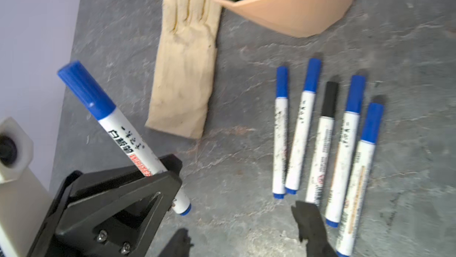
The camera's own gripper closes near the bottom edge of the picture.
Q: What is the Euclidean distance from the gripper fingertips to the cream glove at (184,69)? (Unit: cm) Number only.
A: 31.7
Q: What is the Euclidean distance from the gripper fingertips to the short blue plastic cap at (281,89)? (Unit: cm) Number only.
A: 20.5
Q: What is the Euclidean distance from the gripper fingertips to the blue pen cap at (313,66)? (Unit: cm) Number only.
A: 20.5
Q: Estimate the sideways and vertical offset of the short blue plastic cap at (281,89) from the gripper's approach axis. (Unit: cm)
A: right 4.2, down 3.2
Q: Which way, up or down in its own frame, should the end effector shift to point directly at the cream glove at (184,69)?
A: down
